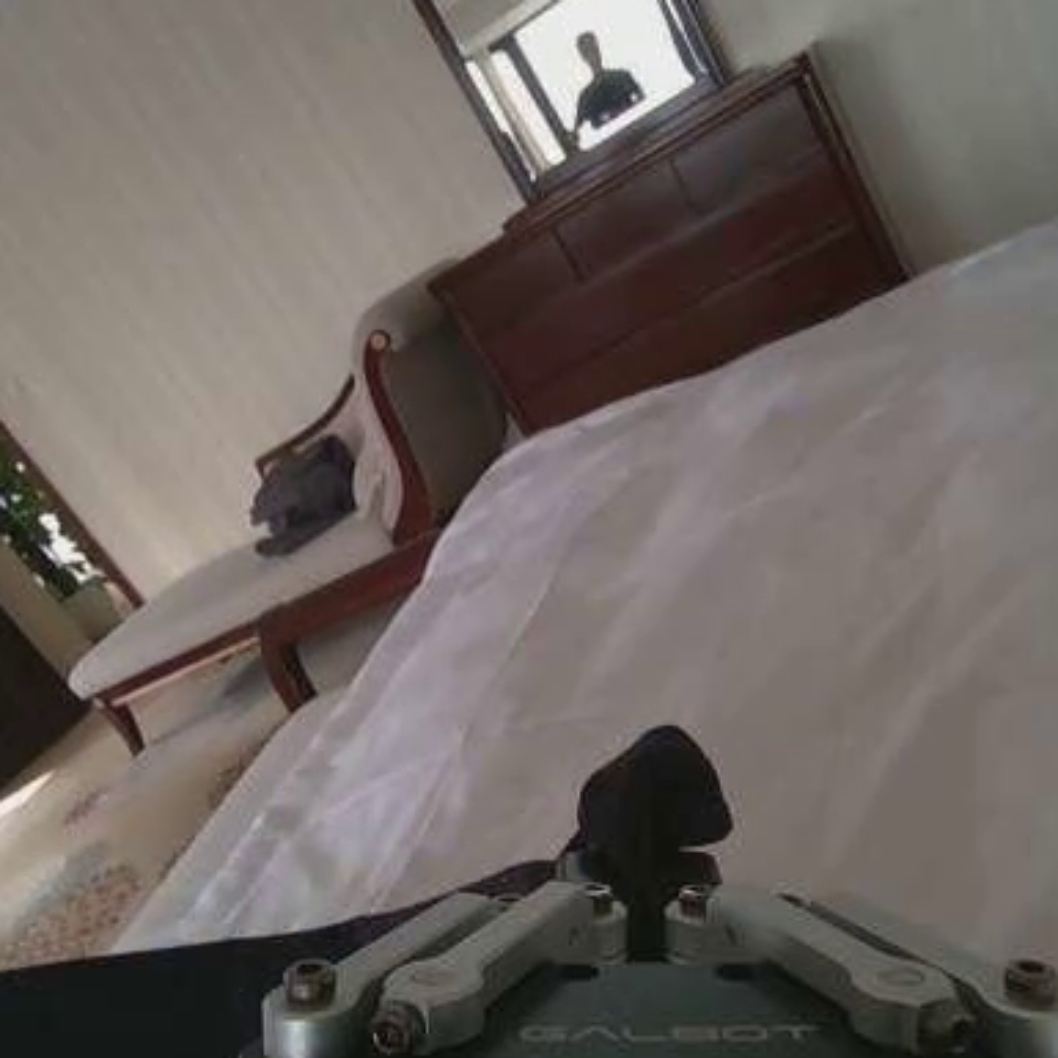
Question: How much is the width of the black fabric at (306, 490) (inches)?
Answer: 10.4 inches.

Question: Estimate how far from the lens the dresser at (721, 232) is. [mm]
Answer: 2783 millimetres.

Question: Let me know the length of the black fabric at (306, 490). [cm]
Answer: 38.2 centimetres.

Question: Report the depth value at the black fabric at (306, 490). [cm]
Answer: 340.7 centimetres.

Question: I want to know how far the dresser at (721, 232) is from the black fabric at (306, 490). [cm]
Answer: 150.5 centimetres.

